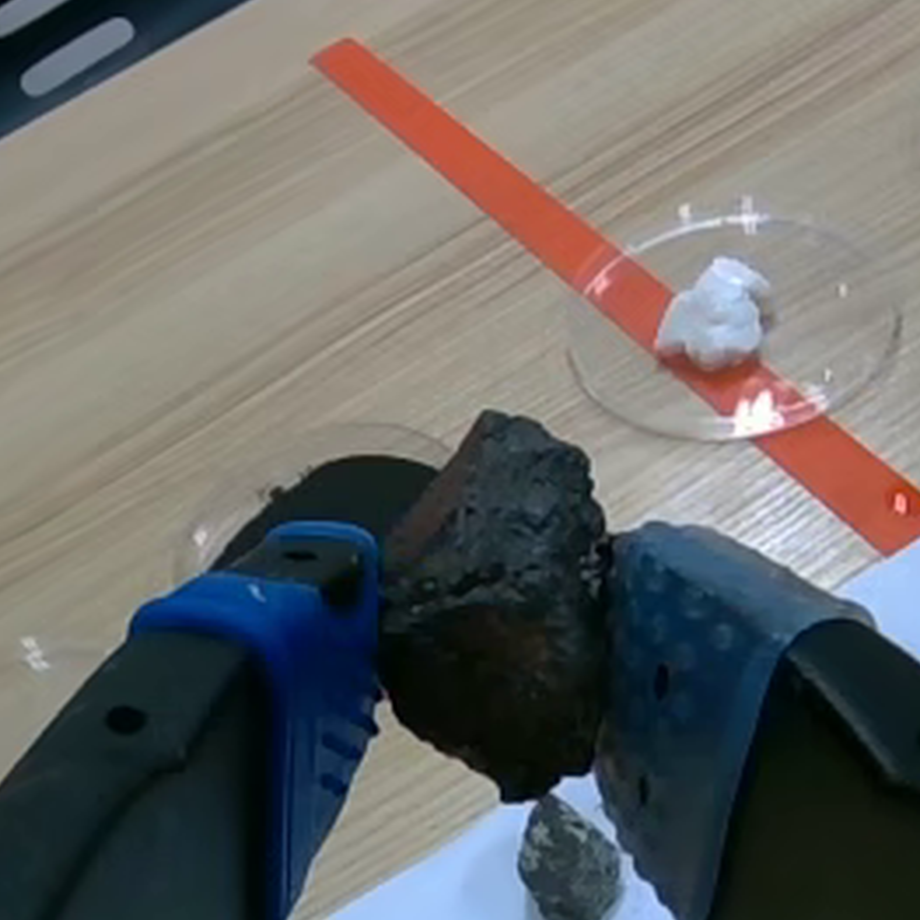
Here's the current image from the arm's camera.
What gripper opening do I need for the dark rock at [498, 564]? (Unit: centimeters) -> 2.1cm.
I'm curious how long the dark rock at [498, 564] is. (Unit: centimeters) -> 3.7cm.
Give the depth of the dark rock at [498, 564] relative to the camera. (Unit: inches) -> 5.1in.
